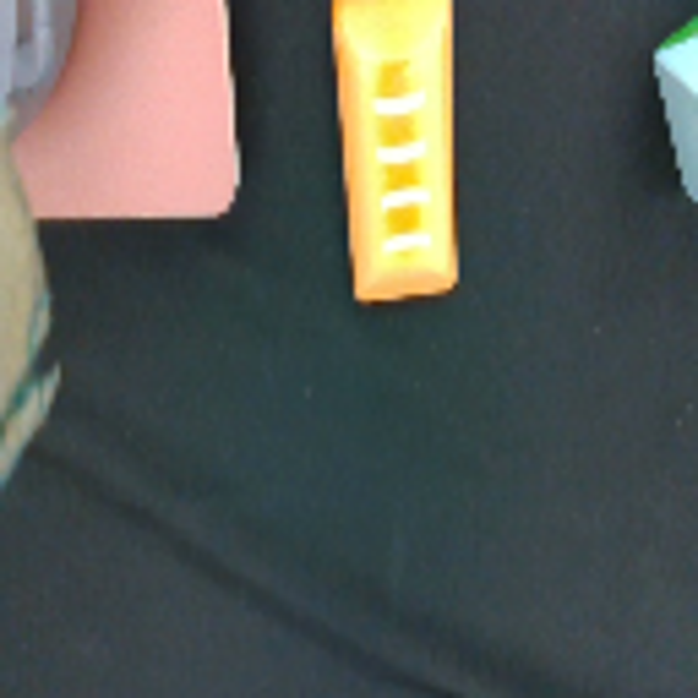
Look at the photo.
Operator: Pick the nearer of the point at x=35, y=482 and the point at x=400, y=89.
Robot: point at x=400, y=89
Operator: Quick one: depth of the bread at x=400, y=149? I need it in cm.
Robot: 28.3
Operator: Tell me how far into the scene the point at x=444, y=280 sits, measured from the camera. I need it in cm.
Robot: 31.2
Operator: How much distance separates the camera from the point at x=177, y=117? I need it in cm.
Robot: 27.1
